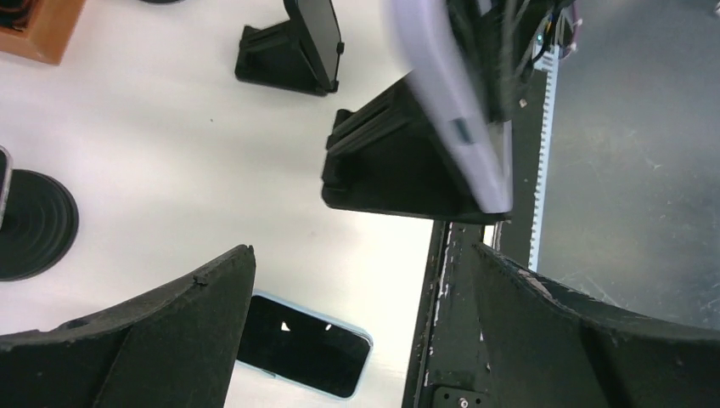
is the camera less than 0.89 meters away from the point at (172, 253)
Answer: yes
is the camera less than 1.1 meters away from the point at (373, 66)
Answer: yes
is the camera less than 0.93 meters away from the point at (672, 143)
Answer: yes
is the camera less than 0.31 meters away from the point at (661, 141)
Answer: no
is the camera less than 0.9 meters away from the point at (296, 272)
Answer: yes
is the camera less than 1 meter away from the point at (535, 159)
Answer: yes
